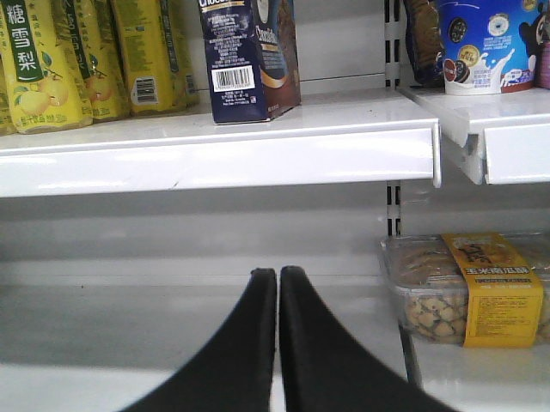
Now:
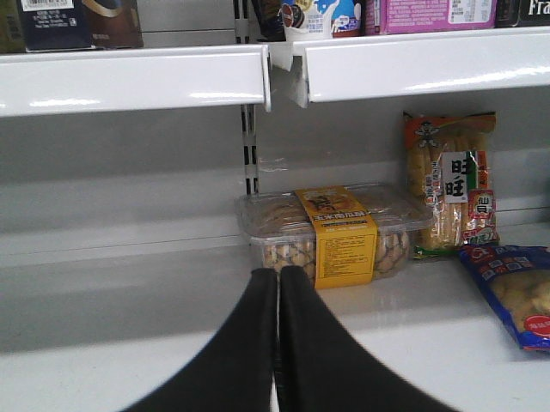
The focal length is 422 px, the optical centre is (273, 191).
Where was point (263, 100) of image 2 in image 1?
[432, 176]
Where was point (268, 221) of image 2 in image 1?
[412, 269]
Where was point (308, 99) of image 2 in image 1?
[485, 180]
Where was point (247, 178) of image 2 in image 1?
[389, 218]
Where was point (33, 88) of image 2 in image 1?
[224, 165]
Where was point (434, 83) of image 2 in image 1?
out of view
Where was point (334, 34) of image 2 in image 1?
[504, 89]
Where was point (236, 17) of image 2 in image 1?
[387, 61]
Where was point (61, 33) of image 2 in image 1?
[243, 109]
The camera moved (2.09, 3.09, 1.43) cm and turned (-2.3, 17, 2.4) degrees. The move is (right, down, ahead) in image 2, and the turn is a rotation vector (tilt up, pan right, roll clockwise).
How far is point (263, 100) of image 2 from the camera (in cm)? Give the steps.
Match in image 1: (432, 176)
Lens distortion: small
Without the rotation = (432, 176) rotated by (2.3, -17, -2.4) degrees = (299, 157)
Parallax in y = 157 - 100 = 57 px
Pixels from centre = 157 - 191 = -34 px
Depth = (focal length × move down - pixels from centre × move ahead) / parallax = (422 × 3.09 - (-34) × 1.43) / 57 = (1303.98 - (-48.62)) / 57 = 1352.6 / 57 = 23.7 cm
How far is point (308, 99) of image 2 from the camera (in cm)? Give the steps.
Match in image 1: (485, 180)
Lens distortion: small
Without the rotation = (485, 180) rotated by (2.3, -17, -2.4) degrees = (344, 159)
Parallax in y = 159 - 99 = 60 px
Pixels from centre = 159 - 191 = -32 px
Depth = (focal length × move down - pixels from centre × move ahead) / parallax = (422 × 3.09 - (-32) × 1.43) / 60 = (1303.98 - (-45.76)) / 60 = 1349.74 / 60 = 22.5 cm
